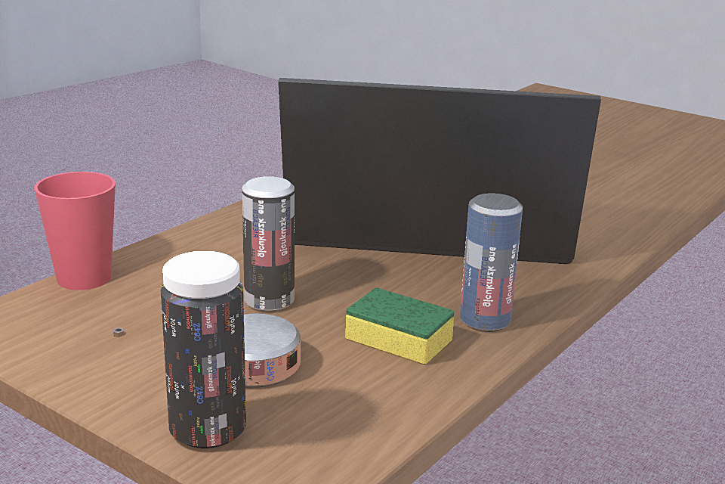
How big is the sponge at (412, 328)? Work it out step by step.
True size ≈ 10.8 cm
Edges: (346, 310), (451, 340)
Size in pixels = √((451 - 346)² + (340 - 310)²) = 109 px
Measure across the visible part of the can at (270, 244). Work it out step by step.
True size ≈ 5.1 cm
Edges: (243, 244), (294, 244)
Size in pixels = 294 - 243 = 51 px
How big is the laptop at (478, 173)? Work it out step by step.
True size ≈ 34.2 cm
Edges: (282, 162), (587, 180)
Size in pixels = √((587 - 282)² + (180 - 162)²) = 306 px
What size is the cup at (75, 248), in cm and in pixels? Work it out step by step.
True size ≈ 13.0 cm
Edges: (75, 172), (75, 290)
Size in pixels = 290 - 172 = 118 px
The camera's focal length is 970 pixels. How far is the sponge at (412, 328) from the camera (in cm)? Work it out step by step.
Depth = focal length · true size / size in pixels = 970 · 10.8 / 109 = 96.1 cm
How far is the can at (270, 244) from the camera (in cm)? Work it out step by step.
Depth = focal length · true size / size in pixels = 970 · 5.1 / 51 = 97.0 cm
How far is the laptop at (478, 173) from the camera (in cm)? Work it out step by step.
Depth = focal length · true size / size in pixels = 970 · 34.2 / 306 = 108.4 cm
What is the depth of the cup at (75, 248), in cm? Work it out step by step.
Depth = focal length · true size / size in pixels = 970 · 13.0 / 118 = 106.9 cm
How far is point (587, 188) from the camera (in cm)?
138.8
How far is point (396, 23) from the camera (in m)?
3.917
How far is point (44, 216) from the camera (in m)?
1.019
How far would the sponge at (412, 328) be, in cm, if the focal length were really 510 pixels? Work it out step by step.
Depth = focal length · true size / size in pixels = 510 · 10.8 / 109 = 50.5 cm
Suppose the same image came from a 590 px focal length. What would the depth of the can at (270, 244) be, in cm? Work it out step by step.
Depth = focal length · true size / size in pixels = 590 · 5.1 / 51 = 59.0 cm
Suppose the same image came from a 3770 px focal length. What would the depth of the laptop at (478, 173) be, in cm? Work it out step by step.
Depth = focal length · true size / size in pixels = 3770 · 34.2 / 306 = 421.4 cm
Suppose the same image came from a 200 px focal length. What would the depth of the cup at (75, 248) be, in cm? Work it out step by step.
Depth = focal length · true size / size in pixels = 200 · 13.0 / 118 = 22.0 cm
